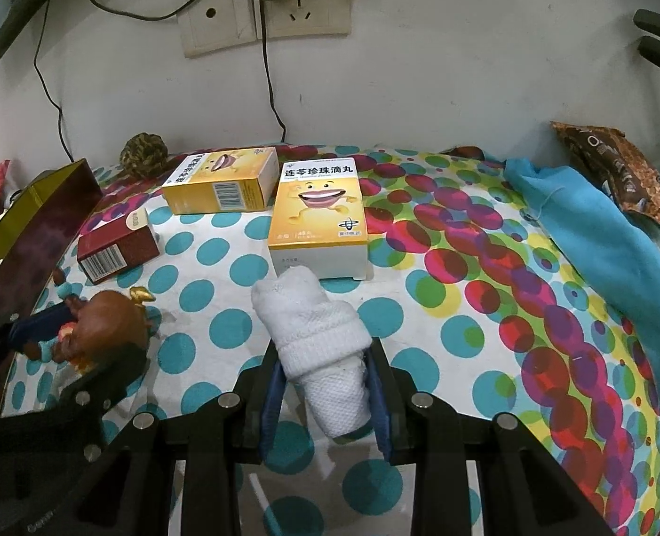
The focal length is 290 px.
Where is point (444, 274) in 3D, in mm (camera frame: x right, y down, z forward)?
(67, 4, 159)

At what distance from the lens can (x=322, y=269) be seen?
154 mm

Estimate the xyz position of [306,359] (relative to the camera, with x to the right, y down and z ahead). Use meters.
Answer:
(-0.008, 0.031, 0.094)

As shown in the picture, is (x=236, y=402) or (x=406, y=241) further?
(x=406, y=241)

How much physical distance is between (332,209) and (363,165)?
10.8cm

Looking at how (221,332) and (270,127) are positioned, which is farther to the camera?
(270,127)

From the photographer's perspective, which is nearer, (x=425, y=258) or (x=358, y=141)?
(x=425, y=258)

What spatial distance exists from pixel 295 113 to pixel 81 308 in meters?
0.252

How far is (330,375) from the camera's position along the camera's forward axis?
94mm

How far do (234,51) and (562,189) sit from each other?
309mm

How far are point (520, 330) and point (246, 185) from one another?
0.195 metres

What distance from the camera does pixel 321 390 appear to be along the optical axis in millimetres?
93

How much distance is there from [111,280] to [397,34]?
0.305 m

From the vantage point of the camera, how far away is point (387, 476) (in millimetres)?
92

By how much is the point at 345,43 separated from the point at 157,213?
0.223 m

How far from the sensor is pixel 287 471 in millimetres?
96

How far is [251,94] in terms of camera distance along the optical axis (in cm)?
24.7

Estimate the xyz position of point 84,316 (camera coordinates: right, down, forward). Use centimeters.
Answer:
(-12.6, 2.5, 10.8)

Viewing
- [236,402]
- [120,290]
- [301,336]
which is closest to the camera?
[236,402]

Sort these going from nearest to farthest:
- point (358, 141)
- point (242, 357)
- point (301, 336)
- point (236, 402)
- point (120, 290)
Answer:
point (236, 402)
point (301, 336)
point (242, 357)
point (120, 290)
point (358, 141)

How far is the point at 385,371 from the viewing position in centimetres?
9.2

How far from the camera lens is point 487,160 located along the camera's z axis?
25.4cm

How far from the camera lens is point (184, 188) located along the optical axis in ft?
0.639
